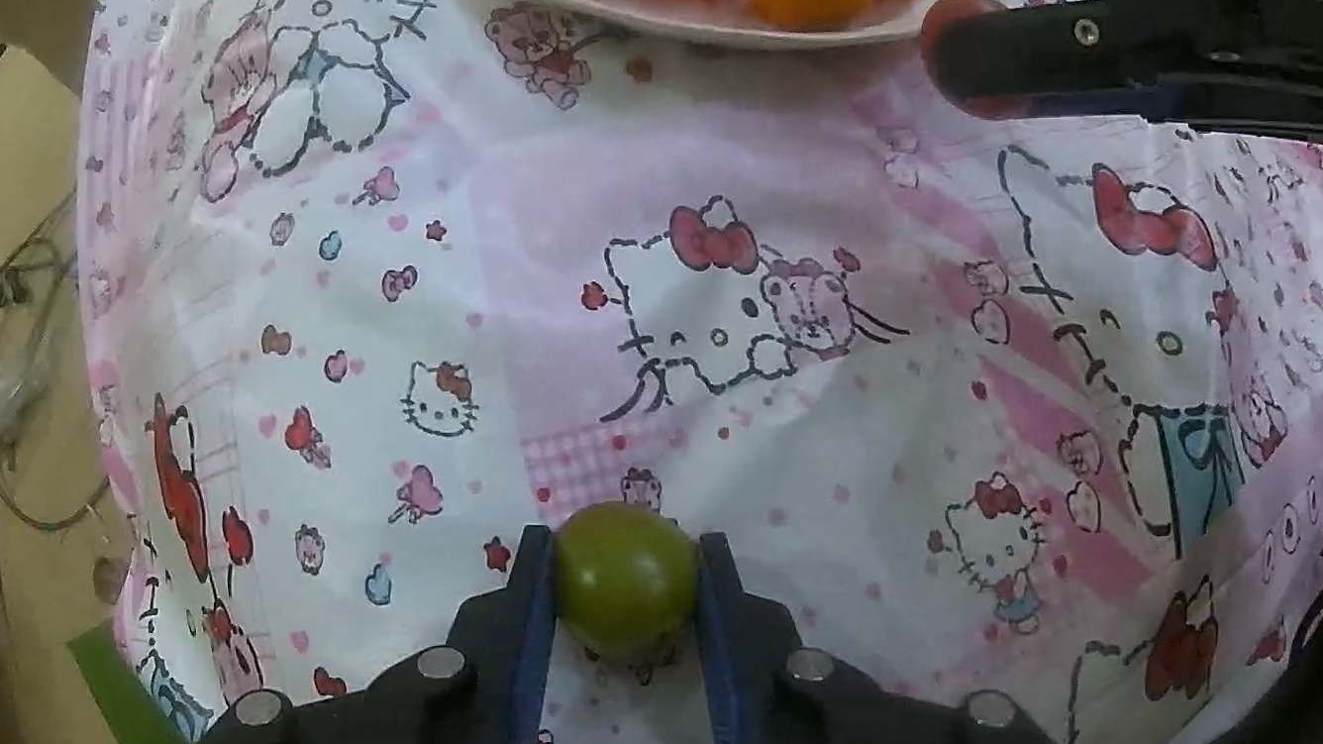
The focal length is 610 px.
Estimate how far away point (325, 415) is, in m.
0.130
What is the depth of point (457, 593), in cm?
12.1
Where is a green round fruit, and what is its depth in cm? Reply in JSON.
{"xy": [620, 561], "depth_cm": 10.7}
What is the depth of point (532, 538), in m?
0.113
